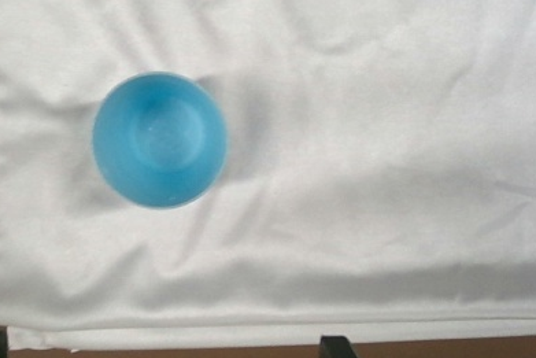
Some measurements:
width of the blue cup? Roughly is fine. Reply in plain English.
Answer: The width of the blue cup is 3 inches.
